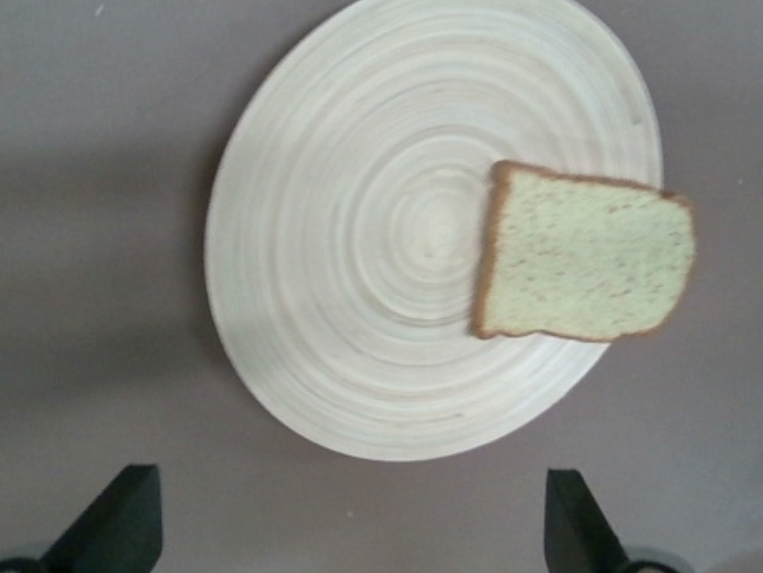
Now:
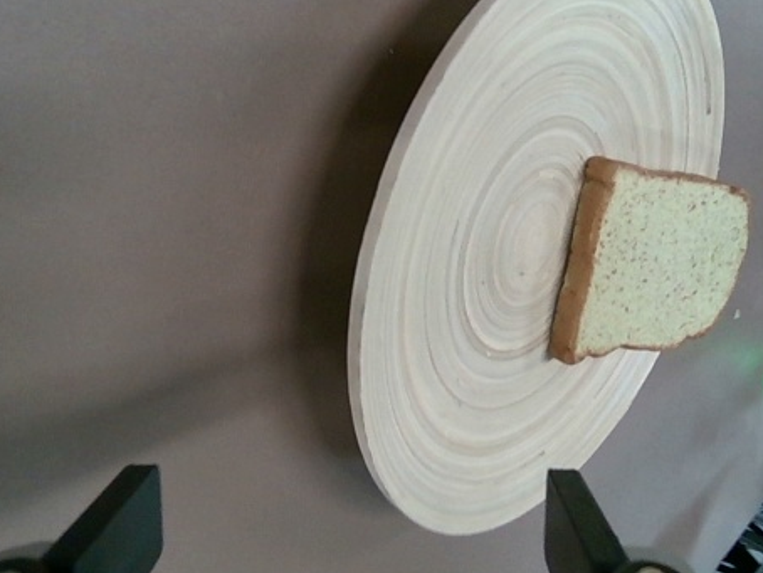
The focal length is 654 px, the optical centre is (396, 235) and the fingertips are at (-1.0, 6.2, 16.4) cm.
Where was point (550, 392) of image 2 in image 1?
[474, 363]
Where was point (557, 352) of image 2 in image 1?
[473, 328]
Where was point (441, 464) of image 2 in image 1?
[345, 402]
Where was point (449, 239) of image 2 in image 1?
[328, 217]
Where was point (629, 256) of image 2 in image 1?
[537, 249]
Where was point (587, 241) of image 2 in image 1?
[490, 232]
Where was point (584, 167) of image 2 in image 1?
[493, 168]
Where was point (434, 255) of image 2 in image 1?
[310, 226]
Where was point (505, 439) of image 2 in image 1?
[418, 393]
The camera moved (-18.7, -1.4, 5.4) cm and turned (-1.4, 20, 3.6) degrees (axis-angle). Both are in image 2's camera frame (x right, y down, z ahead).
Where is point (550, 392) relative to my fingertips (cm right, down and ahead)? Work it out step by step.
In image 1: (474, 363)
Lens distortion: small
Corrected for the turn = (474, 363) rotated by (1.4, -20, -3.6) degrees = (251, 351)
Shift in x = 251 - 550 = -299 px
Pixels from centre = 251 - 396 = -145 px
Depth = (focal length * move right - pixels from centre * move ahead) / shift = (654 * (-18.7) - (-145) * 5.4) / (-299) = (-12229.8 - (-783)) / (-299) = -11446.8 / (-299) = 38.3 cm
Right of the camera = (x - centre x) * depth / focal length = (550 - 396) * 38.3 / 654 = 9.0 cm
Down from the camera = (y - centre y) * depth / focal length = (392 - 235) * 38.3 / 654 = 9.2 cm
Offset = (right, down, depth) - fingertips = (9.0, 9.2, 38.3) - (-1.0, 6.2, 16.4) = (10.0, 3.0, 21.9) cm
Between the fingers? no
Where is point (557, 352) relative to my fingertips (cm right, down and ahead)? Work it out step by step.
In image 1: (473, 328)
Lens distortion: small
Corrected for the turn = (473, 328) rotated by (1.4, -20, -3.6) degrees = (247, 315)
Shift in x = 247 - 557 = -310 px
Pixels from centre = 247 - 396 = -149 px
Depth = (focal length * move right - pixels from centre * move ahead) / shift = (654 * (-18.7) - (-149) * 5.4) / (-310) = (-12229.8 - (-804.6)) / (-310) = -11425.2 / (-310) = 36.9 cm
Right of the camera = (x - centre x) * depth / focal length = (557 - 396) * 36.9 / 654 = 9.1 cm
Down from the camera = (y - centre y) * depth / focal length = (352 - 235) * 36.9 / 654 = 6.6 cm
Offset = (right, down, depth) - fingertips = (9.1, 6.6, 36.9) - (-1.0, 6.2, 16.4) = (10.1, 0.4, 20.5) cm
Between the fingers? no
